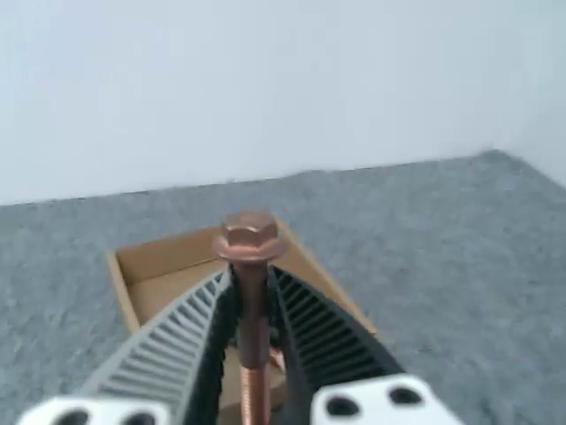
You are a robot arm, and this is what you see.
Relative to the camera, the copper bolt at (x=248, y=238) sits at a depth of 0.11 m.
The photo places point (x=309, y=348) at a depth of 0.09 m.
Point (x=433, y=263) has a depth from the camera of 0.42 m.
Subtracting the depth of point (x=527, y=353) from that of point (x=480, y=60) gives 0.20 m.
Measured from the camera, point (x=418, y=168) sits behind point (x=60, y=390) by 0.32 m.
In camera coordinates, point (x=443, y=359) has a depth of 0.33 m.
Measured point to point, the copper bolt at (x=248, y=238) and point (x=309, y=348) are 0.04 m apart.
